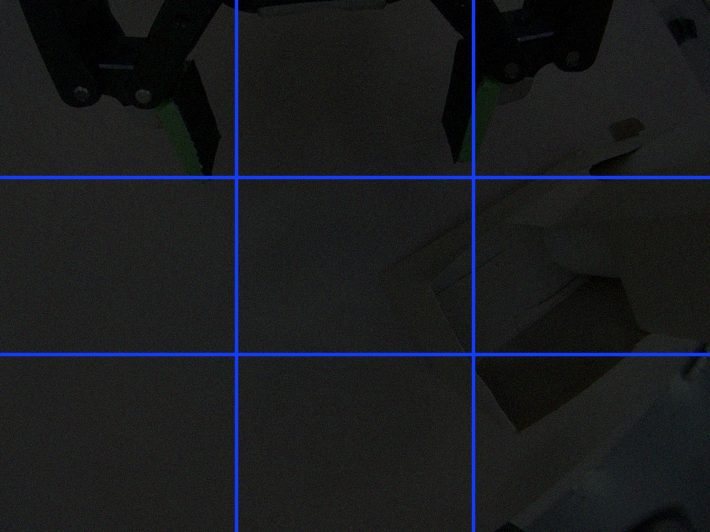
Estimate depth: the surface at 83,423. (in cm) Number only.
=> 22.2
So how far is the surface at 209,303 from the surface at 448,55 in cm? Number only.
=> 22.5
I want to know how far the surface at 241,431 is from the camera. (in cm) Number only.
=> 23.8
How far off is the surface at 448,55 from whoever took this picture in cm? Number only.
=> 24.5
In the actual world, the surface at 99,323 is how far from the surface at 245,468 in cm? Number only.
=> 13.7
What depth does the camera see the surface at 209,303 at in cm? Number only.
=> 23.2
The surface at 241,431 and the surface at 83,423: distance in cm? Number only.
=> 11.9
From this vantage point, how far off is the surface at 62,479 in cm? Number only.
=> 21.9
